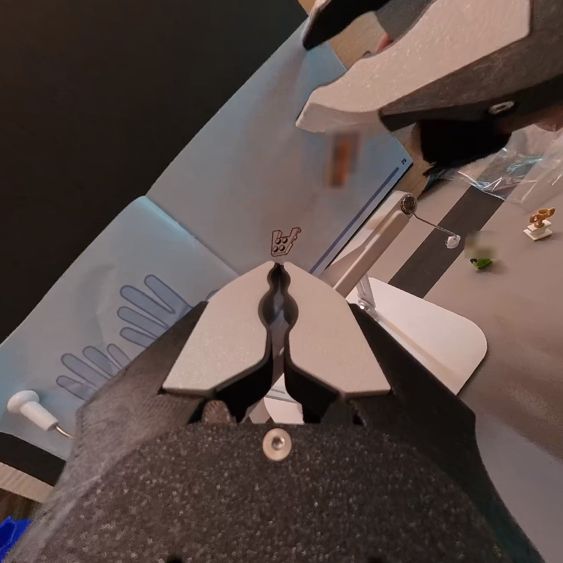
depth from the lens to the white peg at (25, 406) 113 millimetres
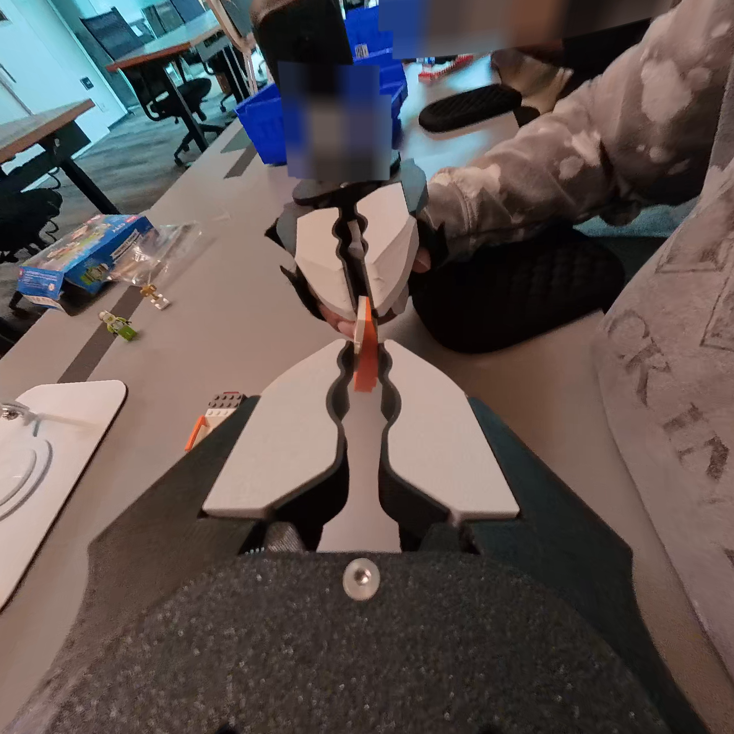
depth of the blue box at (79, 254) 473 millimetres
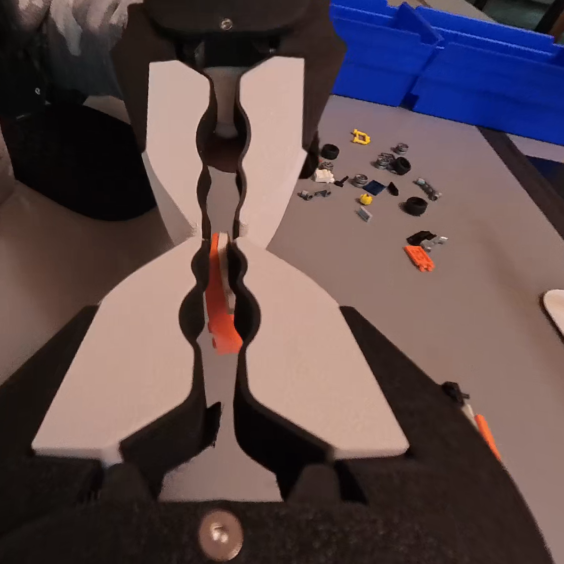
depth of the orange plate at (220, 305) 141 millimetres
